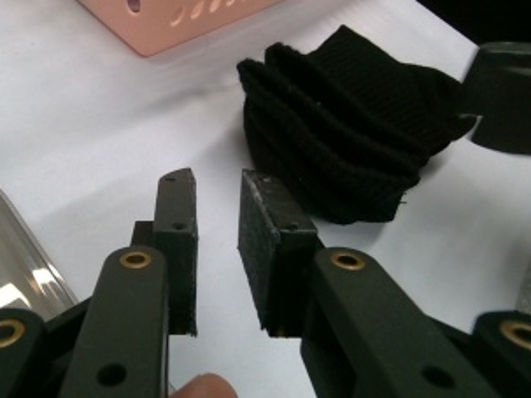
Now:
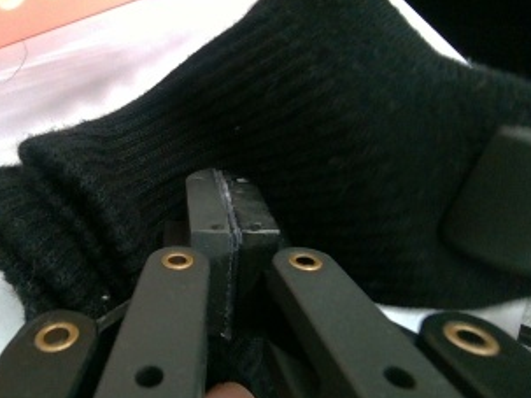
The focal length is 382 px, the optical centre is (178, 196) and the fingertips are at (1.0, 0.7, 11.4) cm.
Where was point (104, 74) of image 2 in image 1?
[250, 53]
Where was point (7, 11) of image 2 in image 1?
[211, 13]
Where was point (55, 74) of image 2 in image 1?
[225, 52]
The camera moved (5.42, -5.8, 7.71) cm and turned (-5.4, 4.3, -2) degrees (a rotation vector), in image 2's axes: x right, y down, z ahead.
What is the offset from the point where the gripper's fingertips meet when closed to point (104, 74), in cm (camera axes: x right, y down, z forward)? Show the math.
In image 1: (250, 53)
Lens distortion: small
With the camera's turn undone = (250, 53) rotated by (5.4, -4.3, 2) degrees = (229, 15)
Parallax in x = 229 - 104 = 125 px
Pixels from centre = 229 - 178 = 51 px
Depth = (focal length * move right - pixels from centre * move ahead) / parallax = (382 * 5.42 - 51 * 7.71) / 125 = (2070.44 - 393.21) / 125 = 1677.23 / 125 = 13.4 cm
Right of the camera = (x - centre x) * depth / focal length = (104 - 178) * 13.4 / 382 = -2.6 cm
Down from the camera = (y - centre y) * depth / focal length = (74 - 196) * 13.4 / 382 = -4.3 cm
Offset = (right, down, depth) - fingertips = (-2.6, -4.3, 13.4) - (1.0, 0.7, 11.4) = (-3.6, -5.0, 2.0) cm
Between the fingers? no
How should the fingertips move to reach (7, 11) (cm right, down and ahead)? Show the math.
In image 1: (211, 13)
Lens distortion: small
With the camera's turn undone = (211, 13) rotated by (5.4, -4.3, 2) degrees = (191, -32)
Parallax in x = 191 - 7 = 184 px
Pixels from centre = 191 - 178 = 13 px
Depth = (focal length * move right - pixels from centre * move ahead) / parallax = (382 * 5.42 - 13 * 7.71) / 184 = (2070.44 - 100.23) / 184 = 1970.21 / 184 = 10.7 cm
Right of the camera = (x - centre x) * depth / focal length = (7 - 178) * 10.7 / 382 = -4.8 cm
Down from the camera = (y - centre y) * depth / focal length = (11 - 196) * 10.7 / 382 = -5.2 cm
Offset = (right, down, depth) - fingertips = (-4.8, -5.2, 10.7) - (1.0, 0.7, 11.4) = (-5.8, -5.9, -0.7) cm
Between the fingers? no
